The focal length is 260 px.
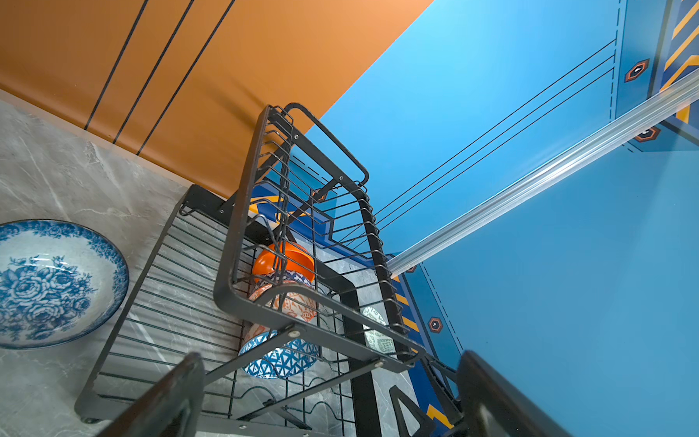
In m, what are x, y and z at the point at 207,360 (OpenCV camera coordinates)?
(-0.193, 0.180, 0.342)

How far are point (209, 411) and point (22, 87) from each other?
483 millimetres

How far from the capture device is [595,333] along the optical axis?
0.620 metres

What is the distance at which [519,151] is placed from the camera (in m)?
0.711

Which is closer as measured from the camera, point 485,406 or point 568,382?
point 485,406

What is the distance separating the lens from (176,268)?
370mm

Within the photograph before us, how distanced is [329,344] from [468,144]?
0.594 m

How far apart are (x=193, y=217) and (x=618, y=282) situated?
35.47 inches

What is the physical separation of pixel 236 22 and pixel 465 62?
1.282 ft

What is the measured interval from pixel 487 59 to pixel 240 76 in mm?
441

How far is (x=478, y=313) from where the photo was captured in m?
0.772

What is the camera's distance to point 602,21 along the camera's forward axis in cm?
50.4

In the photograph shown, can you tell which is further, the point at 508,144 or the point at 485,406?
the point at 508,144

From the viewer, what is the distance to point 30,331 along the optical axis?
22.2 cm

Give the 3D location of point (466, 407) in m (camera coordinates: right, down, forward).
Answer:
(0.041, 0.062, 0.095)

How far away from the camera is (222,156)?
492 mm

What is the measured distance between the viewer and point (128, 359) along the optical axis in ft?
0.910

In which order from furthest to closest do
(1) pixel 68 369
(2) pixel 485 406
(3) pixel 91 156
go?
(3) pixel 91 156 → (1) pixel 68 369 → (2) pixel 485 406

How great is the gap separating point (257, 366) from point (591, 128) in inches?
36.65

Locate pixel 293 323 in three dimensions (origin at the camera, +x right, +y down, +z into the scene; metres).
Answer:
(-0.038, 0.065, 0.172)

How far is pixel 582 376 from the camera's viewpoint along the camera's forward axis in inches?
23.95

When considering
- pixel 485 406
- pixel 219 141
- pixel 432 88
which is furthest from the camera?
pixel 432 88

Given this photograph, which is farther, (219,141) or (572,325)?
(572,325)
